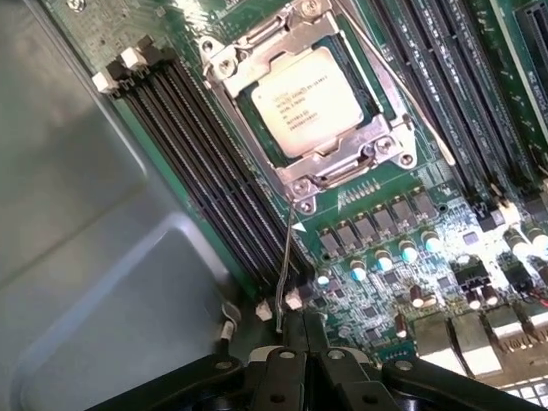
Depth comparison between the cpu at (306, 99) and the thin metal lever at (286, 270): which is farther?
thin metal lever
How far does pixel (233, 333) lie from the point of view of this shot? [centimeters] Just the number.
22.1
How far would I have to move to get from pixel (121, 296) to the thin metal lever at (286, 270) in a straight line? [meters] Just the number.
0.094
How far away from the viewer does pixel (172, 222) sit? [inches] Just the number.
8.6
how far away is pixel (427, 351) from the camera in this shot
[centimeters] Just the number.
20.3
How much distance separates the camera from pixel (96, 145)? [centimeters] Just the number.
19.1
